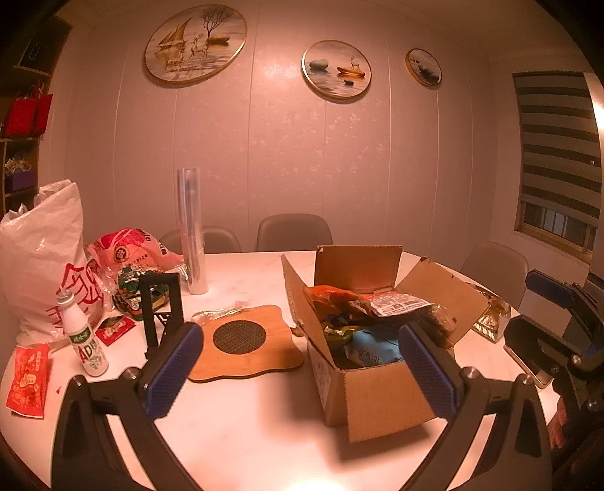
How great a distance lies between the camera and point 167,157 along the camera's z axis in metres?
0.968

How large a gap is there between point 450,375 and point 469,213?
186.8 centimetres

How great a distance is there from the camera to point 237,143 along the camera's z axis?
1024 mm

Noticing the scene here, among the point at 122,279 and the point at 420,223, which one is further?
the point at 420,223

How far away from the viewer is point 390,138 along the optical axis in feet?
3.744

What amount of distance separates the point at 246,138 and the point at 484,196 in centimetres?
179.2

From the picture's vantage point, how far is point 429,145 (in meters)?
1.188

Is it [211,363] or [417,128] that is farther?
[417,128]

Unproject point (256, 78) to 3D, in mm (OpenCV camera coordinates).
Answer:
(-230, -901, 911)

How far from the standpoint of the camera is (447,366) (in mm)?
68

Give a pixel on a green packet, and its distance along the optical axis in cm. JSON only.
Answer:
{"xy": [130, 286], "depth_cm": 37.4}

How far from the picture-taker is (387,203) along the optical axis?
1.269m

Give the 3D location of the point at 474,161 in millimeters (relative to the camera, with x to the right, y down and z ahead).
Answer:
(1307, -713, 1275)

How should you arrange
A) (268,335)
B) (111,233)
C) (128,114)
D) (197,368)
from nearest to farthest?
(197,368) → (268,335) → (111,233) → (128,114)

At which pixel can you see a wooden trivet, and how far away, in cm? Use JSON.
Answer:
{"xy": [241, 347], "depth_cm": 34.8}

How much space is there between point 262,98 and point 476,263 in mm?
1354

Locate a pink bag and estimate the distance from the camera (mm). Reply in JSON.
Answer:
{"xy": [132, 250], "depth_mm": 509}

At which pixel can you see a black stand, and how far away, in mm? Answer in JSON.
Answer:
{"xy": [161, 306], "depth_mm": 446}

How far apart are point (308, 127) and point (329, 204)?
1.409 feet

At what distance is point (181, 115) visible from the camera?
905mm

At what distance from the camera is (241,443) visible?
0.193 metres

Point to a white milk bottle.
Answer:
[83, 340]

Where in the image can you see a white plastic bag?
[41, 257]
